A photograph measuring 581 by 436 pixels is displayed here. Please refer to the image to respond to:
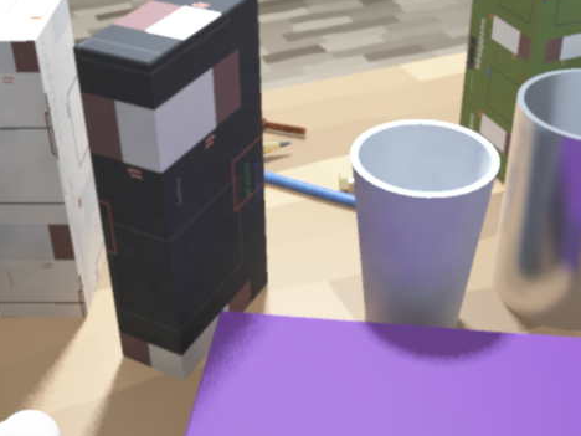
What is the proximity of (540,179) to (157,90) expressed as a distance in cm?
19.4

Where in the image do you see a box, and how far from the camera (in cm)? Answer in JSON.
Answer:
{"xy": [178, 167], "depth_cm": 37.9}

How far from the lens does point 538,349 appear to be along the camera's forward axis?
15.78 inches

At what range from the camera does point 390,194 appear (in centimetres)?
39.5

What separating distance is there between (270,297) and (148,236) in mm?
116

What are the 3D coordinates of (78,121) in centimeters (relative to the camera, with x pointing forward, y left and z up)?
(45.9, 11.1, 5.1)

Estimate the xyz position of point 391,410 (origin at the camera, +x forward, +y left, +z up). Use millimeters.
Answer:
(372, -42, -80)

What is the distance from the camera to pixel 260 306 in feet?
1.590

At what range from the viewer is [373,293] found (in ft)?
1.461

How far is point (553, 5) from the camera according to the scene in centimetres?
50.0

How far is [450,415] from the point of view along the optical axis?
37.0 centimetres

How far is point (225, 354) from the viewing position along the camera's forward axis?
0.400 m

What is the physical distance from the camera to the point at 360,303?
486mm
